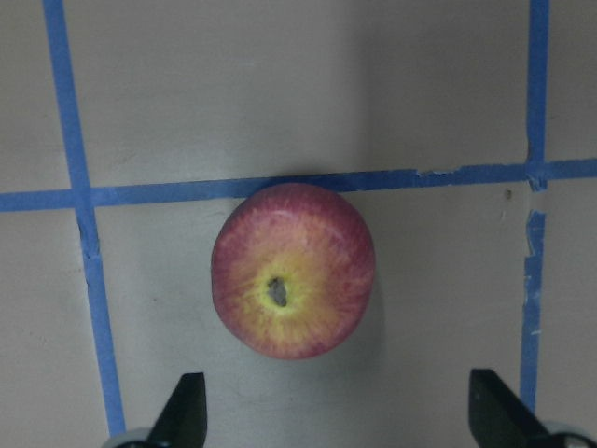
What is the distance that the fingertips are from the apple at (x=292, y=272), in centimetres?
approximately 4.4 centimetres

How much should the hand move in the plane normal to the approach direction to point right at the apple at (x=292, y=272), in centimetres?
left 1.6 centimetres, up 3.7 centimetres

